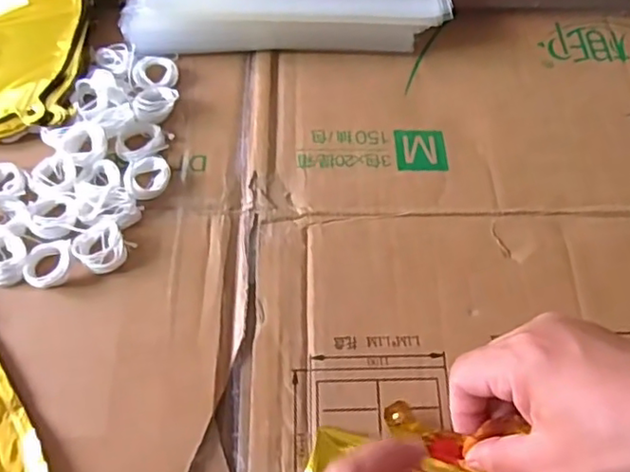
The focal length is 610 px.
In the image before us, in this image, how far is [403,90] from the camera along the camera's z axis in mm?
426

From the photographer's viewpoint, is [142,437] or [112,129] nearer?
[142,437]

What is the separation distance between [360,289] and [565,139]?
180mm

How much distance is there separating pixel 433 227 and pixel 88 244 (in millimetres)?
203

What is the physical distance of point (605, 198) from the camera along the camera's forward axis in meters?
0.384

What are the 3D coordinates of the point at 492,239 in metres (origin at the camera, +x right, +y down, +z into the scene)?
(0.109, 0.001, 0.372)

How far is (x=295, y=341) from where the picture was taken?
345 mm

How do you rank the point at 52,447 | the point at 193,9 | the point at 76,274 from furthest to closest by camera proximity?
1. the point at 193,9
2. the point at 76,274
3. the point at 52,447

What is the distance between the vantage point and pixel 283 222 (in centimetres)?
37.6

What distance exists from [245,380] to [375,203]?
0.130 m

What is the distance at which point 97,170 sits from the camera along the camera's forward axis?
1.271ft

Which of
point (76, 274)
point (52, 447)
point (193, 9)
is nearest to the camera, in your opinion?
point (52, 447)

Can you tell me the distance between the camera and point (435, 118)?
16.29 inches

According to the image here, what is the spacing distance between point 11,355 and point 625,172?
38.5 cm

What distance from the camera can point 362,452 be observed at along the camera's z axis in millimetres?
247

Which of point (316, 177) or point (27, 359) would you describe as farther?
point (316, 177)

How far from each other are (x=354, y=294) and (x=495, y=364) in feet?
0.334

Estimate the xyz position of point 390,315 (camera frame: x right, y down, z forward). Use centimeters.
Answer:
(4.3, 4.4, 35.0)

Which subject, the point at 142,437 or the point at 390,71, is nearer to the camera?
the point at 142,437

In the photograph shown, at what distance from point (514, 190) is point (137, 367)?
9.76 inches

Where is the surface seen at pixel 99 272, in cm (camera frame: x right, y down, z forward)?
(-12.2, 1.9, 35.6)

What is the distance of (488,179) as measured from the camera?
15.37 inches

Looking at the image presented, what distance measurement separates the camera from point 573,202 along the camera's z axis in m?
0.382
